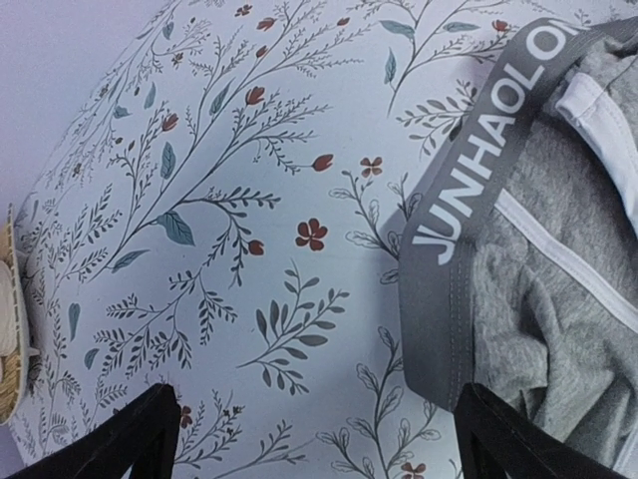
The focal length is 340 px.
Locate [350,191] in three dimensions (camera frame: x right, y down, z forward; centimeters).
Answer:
(1.7, -2.2, 16.7)

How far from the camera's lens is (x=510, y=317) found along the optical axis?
0.094 metres

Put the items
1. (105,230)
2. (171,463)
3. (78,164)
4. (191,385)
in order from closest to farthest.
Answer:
(171,463), (191,385), (105,230), (78,164)

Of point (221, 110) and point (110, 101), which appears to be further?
point (110, 101)

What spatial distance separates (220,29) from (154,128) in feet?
0.334

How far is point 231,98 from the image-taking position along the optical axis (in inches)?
8.41

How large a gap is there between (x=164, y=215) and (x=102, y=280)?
2.99 inches

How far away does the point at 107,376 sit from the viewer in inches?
7.60

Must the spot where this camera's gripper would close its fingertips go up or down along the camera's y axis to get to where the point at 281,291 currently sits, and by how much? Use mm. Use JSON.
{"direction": "up", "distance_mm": 24}

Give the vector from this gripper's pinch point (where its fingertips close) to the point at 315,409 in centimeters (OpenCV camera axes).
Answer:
(-0.1, 3.0, 5.1)

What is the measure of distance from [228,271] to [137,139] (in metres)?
0.150

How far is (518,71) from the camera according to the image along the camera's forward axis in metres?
0.125

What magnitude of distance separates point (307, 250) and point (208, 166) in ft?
0.293

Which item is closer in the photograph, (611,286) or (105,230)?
(611,286)

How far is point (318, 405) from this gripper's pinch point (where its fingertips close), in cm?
5.9

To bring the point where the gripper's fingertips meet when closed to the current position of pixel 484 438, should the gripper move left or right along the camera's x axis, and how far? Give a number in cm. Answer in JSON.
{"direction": "right", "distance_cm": 4.6}

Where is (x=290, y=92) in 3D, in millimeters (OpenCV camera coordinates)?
(-16, -88, 198)

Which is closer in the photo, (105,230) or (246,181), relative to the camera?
(246,181)

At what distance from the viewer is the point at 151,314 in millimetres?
191

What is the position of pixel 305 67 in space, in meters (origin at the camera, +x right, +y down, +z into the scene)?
(-0.007, -0.107, 0.199)

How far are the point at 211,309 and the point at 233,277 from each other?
2.2 cm

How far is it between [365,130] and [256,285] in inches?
3.91

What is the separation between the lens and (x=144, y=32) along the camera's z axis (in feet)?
0.975

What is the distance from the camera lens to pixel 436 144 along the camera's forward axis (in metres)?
0.158

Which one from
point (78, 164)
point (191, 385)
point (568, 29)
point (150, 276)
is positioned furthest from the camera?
point (78, 164)

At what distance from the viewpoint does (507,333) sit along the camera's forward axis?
9.2 centimetres

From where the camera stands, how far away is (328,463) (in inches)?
5.35
